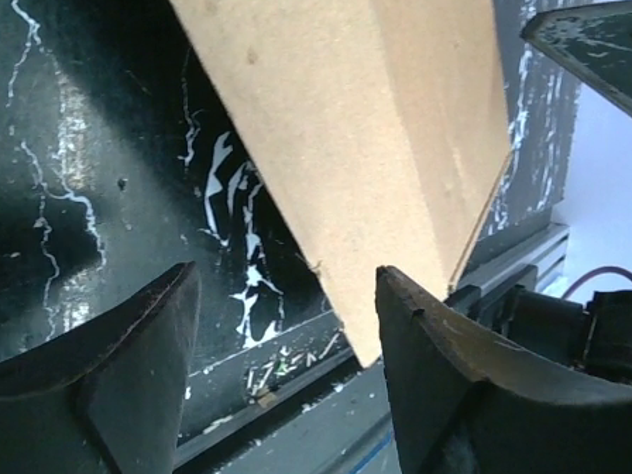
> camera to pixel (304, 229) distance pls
approx. 17.1 cm
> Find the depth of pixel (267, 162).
approx. 15.1 cm
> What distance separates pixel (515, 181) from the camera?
approx. 50.0 cm
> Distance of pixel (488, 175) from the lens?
approx. 25.9 cm
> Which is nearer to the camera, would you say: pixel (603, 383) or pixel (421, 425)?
pixel (603, 383)
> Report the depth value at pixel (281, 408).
approx. 25.8 cm
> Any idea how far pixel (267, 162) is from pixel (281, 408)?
approx. 14.7 cm
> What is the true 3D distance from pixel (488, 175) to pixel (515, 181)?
approx. 26.2 cm
